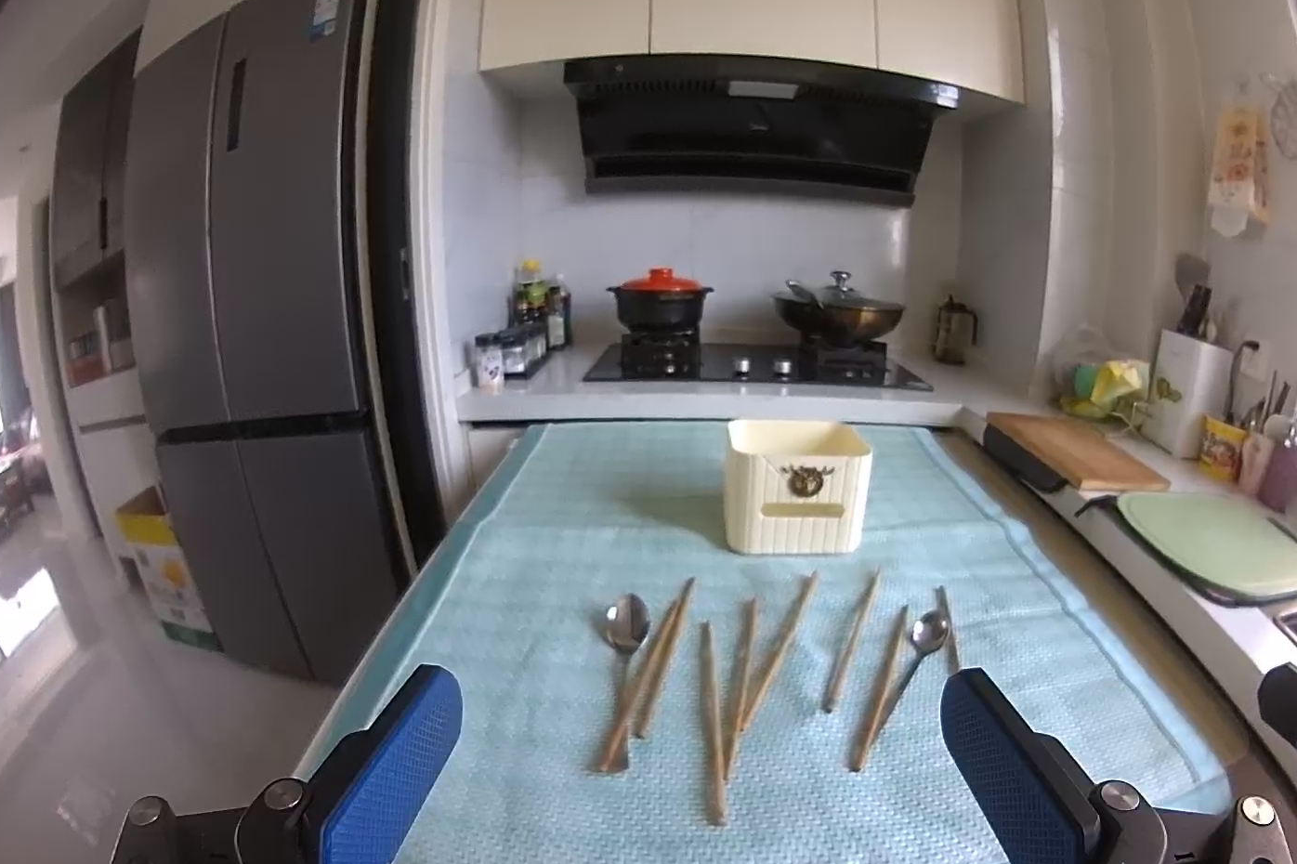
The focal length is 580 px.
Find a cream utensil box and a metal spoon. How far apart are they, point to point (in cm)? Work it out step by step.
Cream utensil box: pixel (792, 477), depth ~ 62.8 cm
Metal spoon: pixel (627, 621), depth ~ 53.1 cm
Difference in the image plane ~ 22.1 cm
Depth difference = 62.8 - 53.1 = 9.7 cm
Distance = sqrt(difference in the image plane**2 + depth difference**2) = sqrt(22.1**2 + 9.7**2) = 24.1 cm
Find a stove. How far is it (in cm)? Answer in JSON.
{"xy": [643, 356], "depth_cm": 127.7}
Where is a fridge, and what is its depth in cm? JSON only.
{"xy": [240, 234], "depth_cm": 83.4}
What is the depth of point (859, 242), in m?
1.471
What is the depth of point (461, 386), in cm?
109.0
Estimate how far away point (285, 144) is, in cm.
75.9
